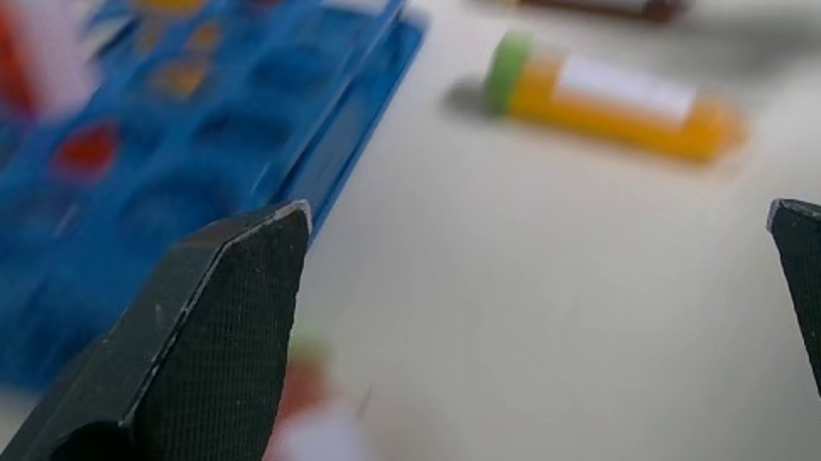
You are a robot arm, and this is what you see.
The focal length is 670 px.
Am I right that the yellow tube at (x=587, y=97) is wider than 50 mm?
No
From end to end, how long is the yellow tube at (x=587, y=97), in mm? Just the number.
110
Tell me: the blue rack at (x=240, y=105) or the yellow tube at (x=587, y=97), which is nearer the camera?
blue rack
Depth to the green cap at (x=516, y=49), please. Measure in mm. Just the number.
283
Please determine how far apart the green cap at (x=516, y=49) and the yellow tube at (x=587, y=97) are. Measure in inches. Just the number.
1.4
